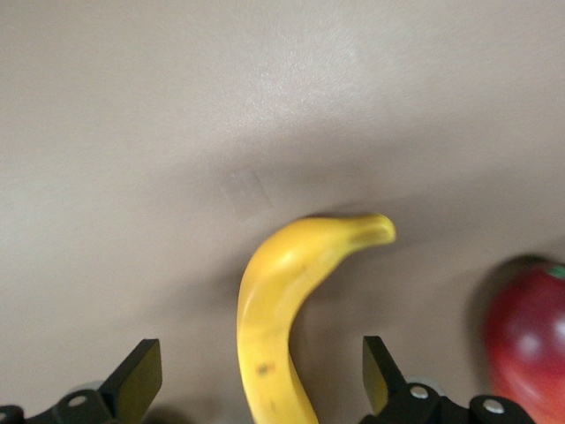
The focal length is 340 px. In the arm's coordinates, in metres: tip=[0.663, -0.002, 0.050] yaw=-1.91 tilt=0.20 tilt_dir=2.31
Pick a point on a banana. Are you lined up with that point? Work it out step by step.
Banana: pixel (279, 318)
Spot straight below the gripper: (270, 316)
Offset right in the image ~ 0.005 m
Offset up in the image ~ -0.001 m
Image right, in the arm's axes = (cos(yaw), sin(yaw)) = (cos(-1.91), sin(-1.91)) = (-0.333, -0.943)
Image up, in the arm's axes = (-sin(yaw), cos(yaw)) = (0.943, -0.333)
Move = offset right * image right + offset up * image up = 0.005 * (-0.333, -0.943) + (-0.001) * (0.943, -0.333) = (-0.003, -0.004) m
Goal = tip + move = (0.663, -0.002) + (-0.003, -0.004) = (0.660, -0.006) m
Length of the move = sqrt((-0.003)**2 + (-0.004)**2) = 0.005 m
Lined up (within 0.02 m)? 0.005 < 0.02, so yes
